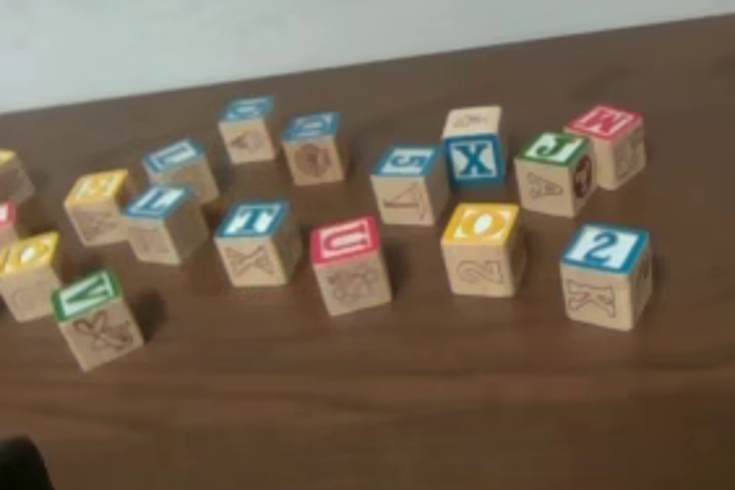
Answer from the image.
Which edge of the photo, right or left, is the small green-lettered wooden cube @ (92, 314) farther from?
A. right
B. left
A

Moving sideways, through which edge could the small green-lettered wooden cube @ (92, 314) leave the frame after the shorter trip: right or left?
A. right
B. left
B

